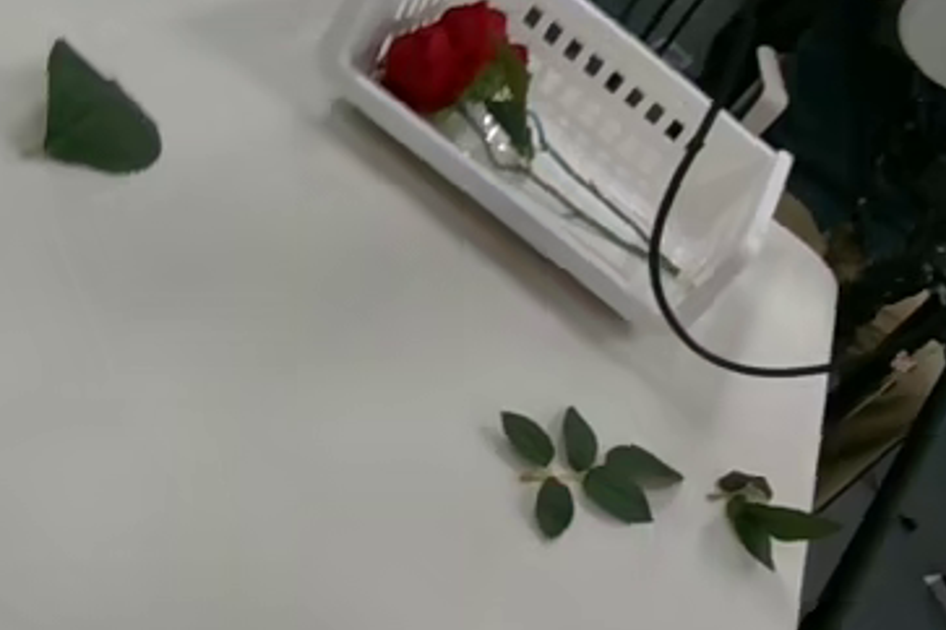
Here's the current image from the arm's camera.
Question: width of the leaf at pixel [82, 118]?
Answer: 2.8 in

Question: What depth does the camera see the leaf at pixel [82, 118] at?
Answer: 24.1 in

